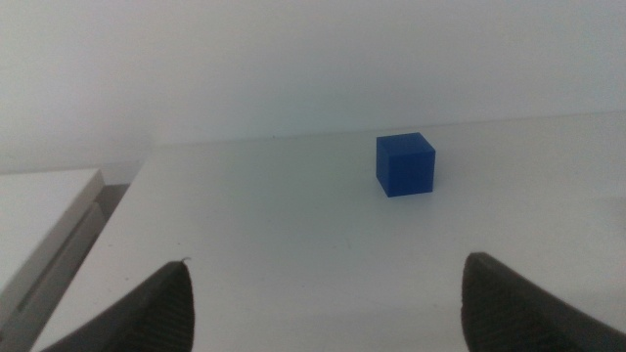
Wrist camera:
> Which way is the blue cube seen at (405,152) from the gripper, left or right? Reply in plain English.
Relative to my fingers, the blue cube seen at (405,152) is on my right.
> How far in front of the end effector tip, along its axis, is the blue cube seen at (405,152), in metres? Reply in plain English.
Counting only the direction the gripper points, the blue cube seen at (405,152) is ahead of the jaw tips by 0.333 m.
